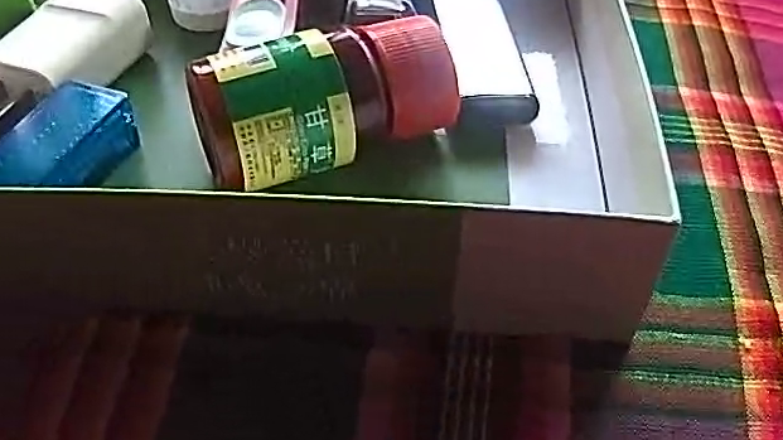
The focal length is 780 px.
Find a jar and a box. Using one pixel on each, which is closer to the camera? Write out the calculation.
Jar: at (291, 106), depth ≈ 15.3 cm
Box: at (544, 226), depth ≈ 12.1 cm
Depths: 12.1 < 15.3
Answer: box
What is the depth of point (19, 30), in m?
0.19
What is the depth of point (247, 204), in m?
0.13
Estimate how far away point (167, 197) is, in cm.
12.8
